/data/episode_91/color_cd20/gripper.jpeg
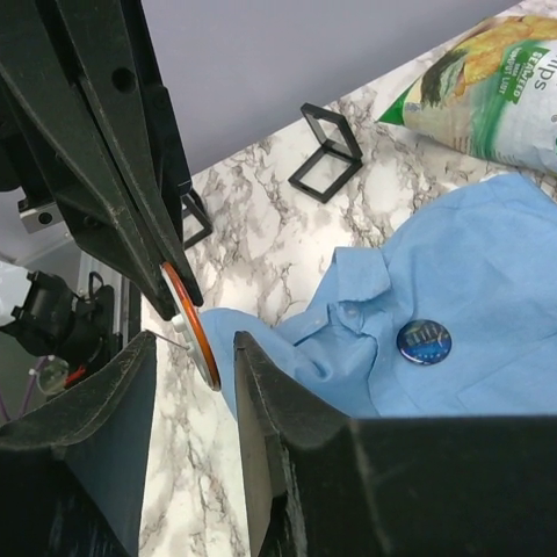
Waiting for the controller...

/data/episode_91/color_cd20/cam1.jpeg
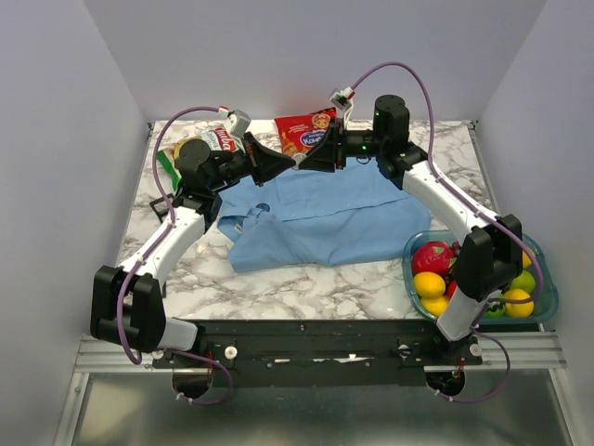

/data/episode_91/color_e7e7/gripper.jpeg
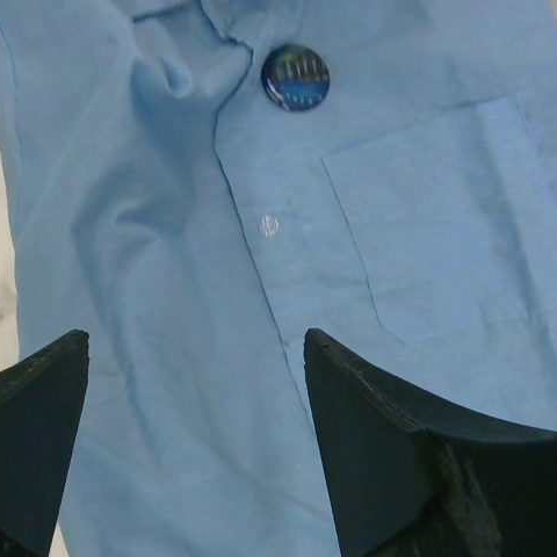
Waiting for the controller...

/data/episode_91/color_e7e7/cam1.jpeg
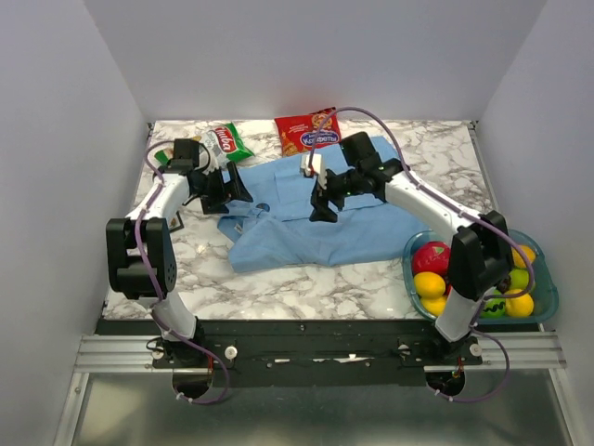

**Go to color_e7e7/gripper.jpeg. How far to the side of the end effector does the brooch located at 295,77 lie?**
Should be 59 mm right.

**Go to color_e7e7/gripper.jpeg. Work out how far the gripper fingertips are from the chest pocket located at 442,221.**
Around 193 mm to the chest pocket located at 442,221.

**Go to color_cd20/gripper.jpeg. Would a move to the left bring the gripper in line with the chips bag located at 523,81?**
no

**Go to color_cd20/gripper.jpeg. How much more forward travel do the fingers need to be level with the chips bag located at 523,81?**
Roughly 314 mm.

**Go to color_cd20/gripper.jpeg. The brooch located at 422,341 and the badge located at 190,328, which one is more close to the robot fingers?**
That's the badge.

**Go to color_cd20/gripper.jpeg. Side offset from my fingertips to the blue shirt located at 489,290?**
Something like 242 mm right.

